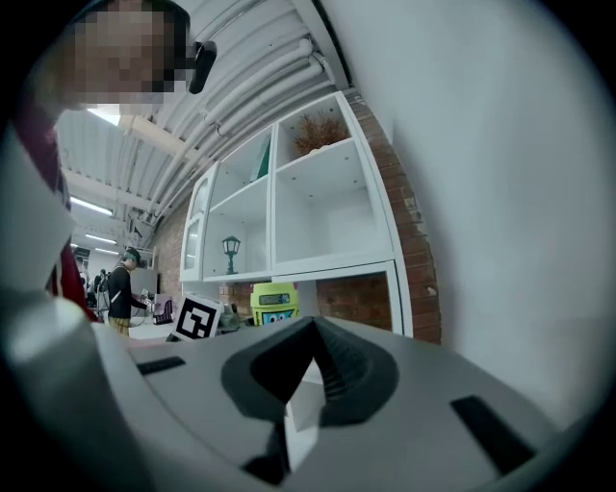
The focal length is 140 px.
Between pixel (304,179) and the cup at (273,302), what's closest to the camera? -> The cup at (273,302)
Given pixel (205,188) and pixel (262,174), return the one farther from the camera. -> Pixel (205,188)
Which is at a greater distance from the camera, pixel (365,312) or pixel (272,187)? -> Pixel (365,312)
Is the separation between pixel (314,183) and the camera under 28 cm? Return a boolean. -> False
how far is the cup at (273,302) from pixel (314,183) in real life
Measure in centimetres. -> About 43.5 cm
